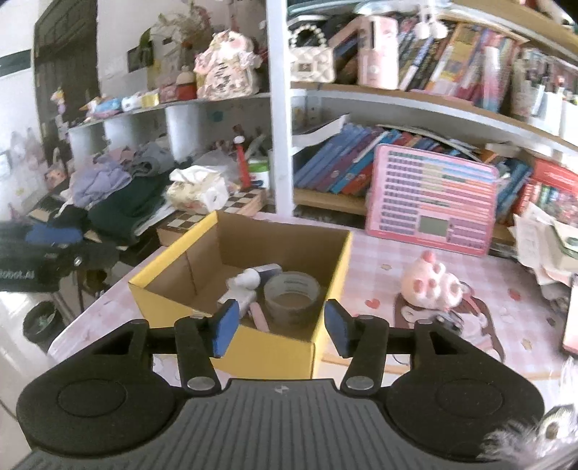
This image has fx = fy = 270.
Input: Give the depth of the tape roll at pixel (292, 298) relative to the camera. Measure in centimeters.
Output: About 42.6 cm.
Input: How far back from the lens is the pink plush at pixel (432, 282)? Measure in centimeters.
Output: About 36.9 cm.
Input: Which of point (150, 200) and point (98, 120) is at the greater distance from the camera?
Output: Point (98, 120).
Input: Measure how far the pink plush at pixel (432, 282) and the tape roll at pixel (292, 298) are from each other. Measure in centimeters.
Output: About 22.5 cm.
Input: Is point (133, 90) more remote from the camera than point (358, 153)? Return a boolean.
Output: True
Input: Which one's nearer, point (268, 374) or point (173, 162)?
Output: Point (268, 374).
